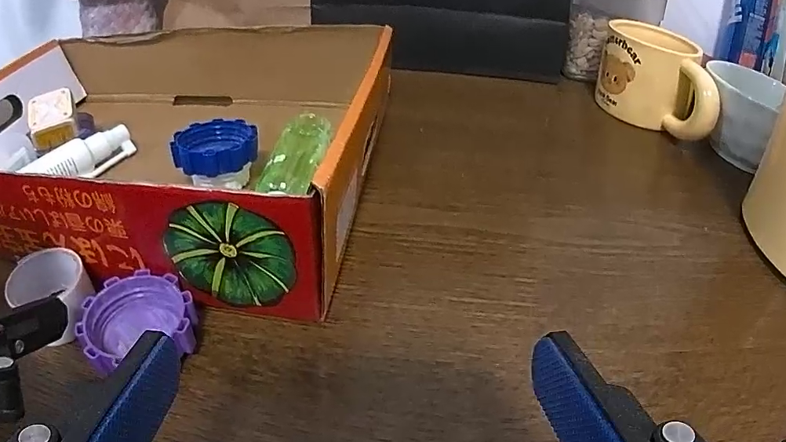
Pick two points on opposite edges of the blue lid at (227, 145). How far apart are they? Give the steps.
Physical span ≈ 5.2 cm
Edges: (171, 156), (258, 139)
Span in the image = √((258 − 171)² + (156 − 139)²) = 89 px
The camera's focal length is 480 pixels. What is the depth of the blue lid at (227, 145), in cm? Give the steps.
Distance from the camera = focal length × physical span / span in the image = 480 × 5.2 / 89 = 28.0 cm
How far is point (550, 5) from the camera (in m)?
0.40
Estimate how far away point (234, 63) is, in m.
0.38
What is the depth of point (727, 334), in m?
0.18
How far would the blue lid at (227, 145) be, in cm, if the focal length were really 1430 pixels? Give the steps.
Distance from the camera = focal length × physical span / span in the image = 1430 × 5.2 / 89 = 83.6 cm
